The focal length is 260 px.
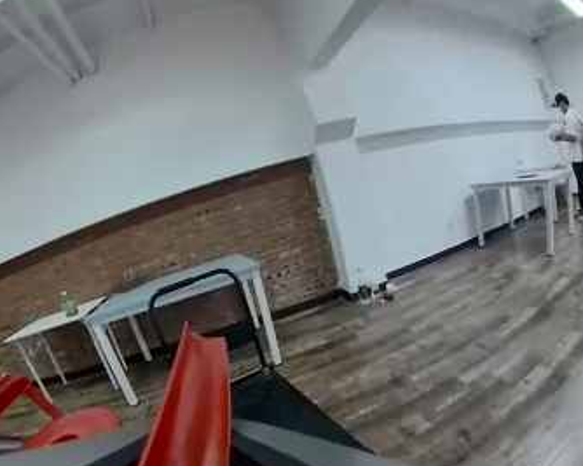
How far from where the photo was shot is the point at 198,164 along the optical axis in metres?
2.10

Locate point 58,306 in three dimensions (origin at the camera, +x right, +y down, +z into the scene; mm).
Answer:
(-2117, 618, 1709)

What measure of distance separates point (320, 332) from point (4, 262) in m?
2.93

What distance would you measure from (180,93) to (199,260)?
148.2cm

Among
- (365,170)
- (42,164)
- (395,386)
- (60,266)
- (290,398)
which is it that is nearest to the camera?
(290,398)

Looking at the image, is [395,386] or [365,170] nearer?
[395,386]

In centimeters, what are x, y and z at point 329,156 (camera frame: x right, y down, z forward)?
(34.2, -67.2, 243.5)

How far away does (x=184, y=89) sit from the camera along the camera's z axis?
6.761ft

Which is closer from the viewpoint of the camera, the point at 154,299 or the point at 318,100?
the point at 154,299

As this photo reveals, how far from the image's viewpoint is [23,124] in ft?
4.99

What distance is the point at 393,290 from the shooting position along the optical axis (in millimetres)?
2509

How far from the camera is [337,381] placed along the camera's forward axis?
1.43m

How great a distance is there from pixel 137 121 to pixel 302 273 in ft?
6.60

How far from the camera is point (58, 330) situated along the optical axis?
1.68 m

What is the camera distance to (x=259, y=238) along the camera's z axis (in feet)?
7.88

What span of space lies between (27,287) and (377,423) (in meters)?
2.97

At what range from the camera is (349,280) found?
2492mm

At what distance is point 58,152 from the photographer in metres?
1.66

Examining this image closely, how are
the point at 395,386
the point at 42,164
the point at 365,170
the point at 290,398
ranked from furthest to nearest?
1. the point at 365,170
2. the point at 42,164
3. the point at 395,386
4. the point at 290,398

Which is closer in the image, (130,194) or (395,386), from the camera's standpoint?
(395,386)

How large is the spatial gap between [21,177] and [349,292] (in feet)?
10.50

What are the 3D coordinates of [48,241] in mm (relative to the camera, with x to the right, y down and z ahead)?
(-2030, -22, 1609)

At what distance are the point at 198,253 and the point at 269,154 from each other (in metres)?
1.07
